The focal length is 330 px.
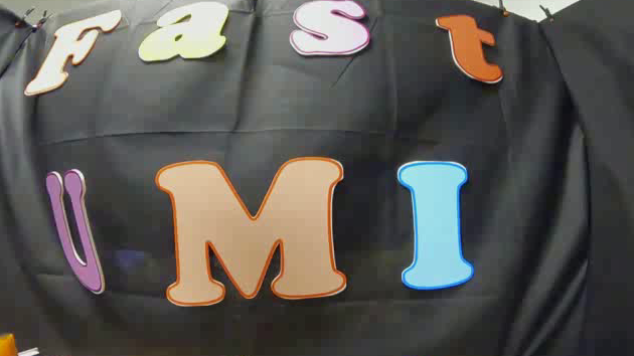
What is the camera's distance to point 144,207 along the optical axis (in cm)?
60.7

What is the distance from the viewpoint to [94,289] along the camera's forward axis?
0.550 m

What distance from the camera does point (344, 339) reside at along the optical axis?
589 mm

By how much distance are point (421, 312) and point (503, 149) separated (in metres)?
0.537

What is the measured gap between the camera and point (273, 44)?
0.744m

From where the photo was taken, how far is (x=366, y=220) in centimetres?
66.7

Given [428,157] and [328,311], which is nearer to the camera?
[328,311]

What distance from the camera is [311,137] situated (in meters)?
0.704

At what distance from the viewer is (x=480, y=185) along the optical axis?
728 mm

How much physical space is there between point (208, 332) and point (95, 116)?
60.9 centimetres

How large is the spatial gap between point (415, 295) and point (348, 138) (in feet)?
1.377

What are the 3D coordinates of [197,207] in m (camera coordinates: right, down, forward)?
(-0.242, 0.062, 0.617)

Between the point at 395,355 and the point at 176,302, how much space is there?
0.496m

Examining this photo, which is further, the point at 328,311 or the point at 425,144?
the point at 425,144

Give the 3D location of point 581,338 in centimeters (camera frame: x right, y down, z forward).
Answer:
(70.2, 44.5, 52.7)

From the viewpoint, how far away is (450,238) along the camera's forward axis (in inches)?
26.05

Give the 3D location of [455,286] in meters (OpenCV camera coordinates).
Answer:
(0.307, 0.264, 0.624)

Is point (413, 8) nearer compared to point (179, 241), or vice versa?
point (179, 241)

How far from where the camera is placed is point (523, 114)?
2.675 feet

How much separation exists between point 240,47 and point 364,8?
0.401 m

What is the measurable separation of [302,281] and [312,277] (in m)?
0.023
